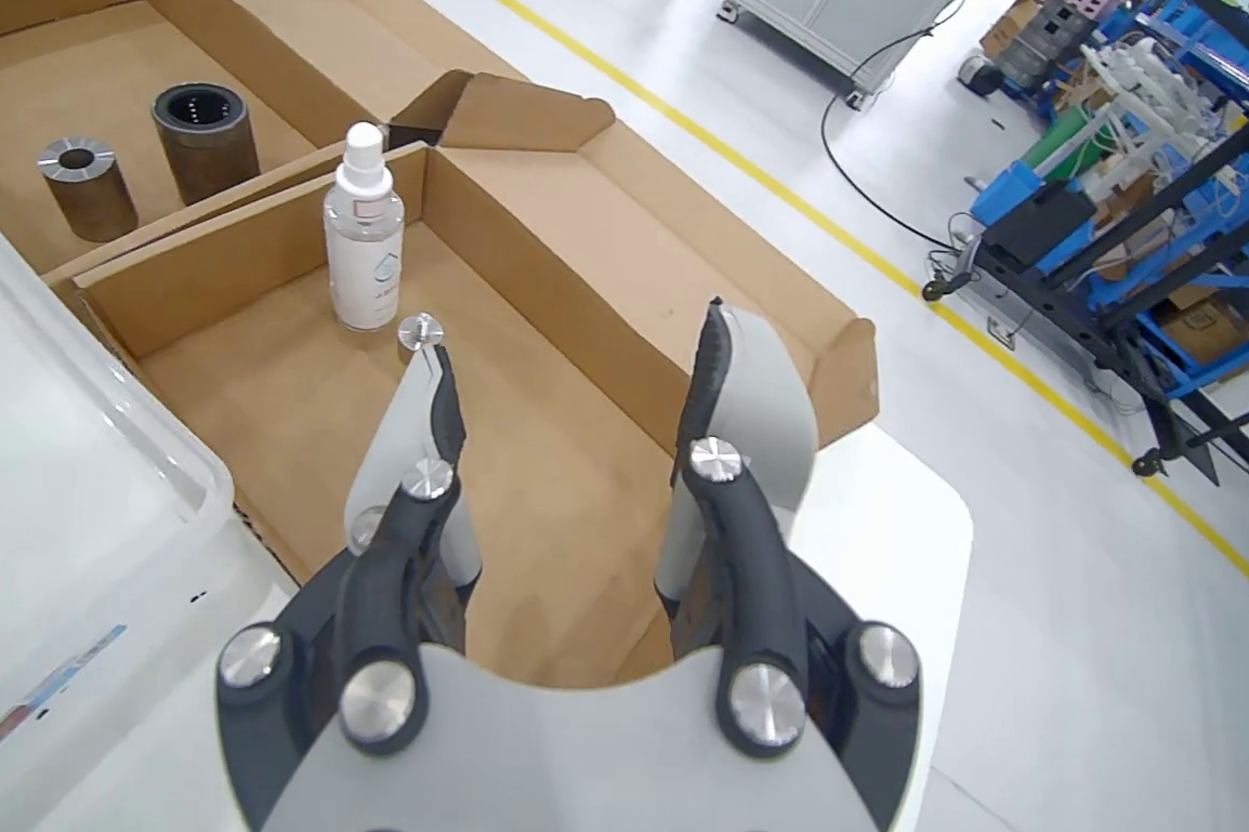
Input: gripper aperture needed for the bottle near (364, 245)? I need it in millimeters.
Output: 40 millimeters or so.
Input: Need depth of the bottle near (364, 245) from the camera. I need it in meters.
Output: It's roughly 0.280 meters from the lens.
